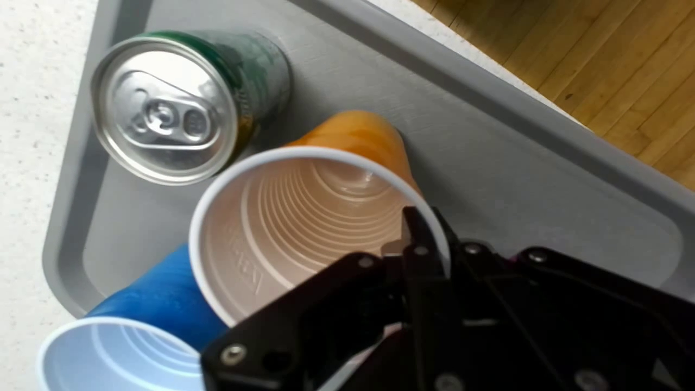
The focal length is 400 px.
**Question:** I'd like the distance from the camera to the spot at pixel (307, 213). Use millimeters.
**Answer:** 218 mm

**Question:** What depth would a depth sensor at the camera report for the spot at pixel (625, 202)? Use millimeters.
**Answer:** 255 mm

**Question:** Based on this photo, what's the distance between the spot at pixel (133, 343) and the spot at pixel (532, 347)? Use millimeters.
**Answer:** 231 mm

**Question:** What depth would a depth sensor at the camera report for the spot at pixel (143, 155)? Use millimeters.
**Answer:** 150 mm

